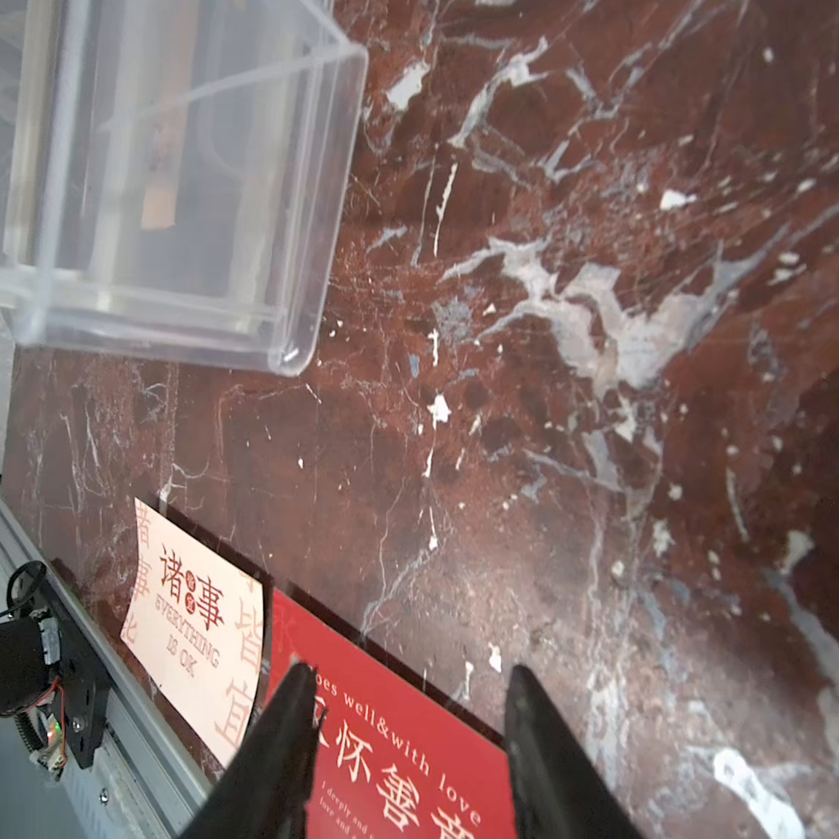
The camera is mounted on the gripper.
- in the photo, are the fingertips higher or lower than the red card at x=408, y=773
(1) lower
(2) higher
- 2
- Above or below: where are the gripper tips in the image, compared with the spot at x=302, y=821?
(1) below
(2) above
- 2
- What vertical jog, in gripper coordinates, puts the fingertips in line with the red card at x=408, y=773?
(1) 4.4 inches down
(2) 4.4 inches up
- 1
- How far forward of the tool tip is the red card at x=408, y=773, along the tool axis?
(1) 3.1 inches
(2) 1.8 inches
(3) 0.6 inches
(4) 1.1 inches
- 2
